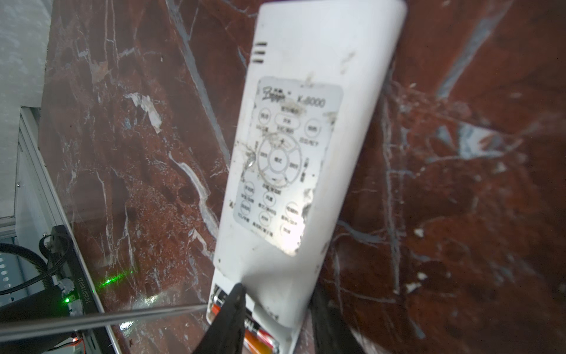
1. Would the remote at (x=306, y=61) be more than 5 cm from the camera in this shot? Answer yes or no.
yes
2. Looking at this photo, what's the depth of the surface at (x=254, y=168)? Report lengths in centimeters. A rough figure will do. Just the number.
8
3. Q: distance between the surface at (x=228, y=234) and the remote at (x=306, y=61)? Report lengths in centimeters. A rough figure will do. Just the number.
8
